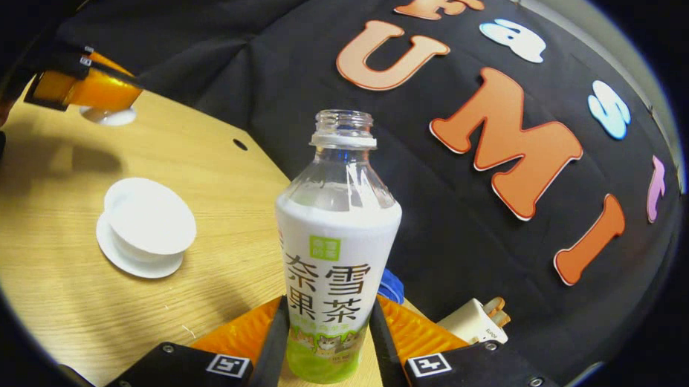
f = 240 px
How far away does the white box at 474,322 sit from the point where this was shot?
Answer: 337 mm.
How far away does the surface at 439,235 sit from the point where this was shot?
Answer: 514 mm.
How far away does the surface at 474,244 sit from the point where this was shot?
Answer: 482 mm.
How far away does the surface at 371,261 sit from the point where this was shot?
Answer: 94 mm.
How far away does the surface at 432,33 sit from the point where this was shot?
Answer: 512 mm.
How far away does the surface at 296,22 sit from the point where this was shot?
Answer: 565 mm.
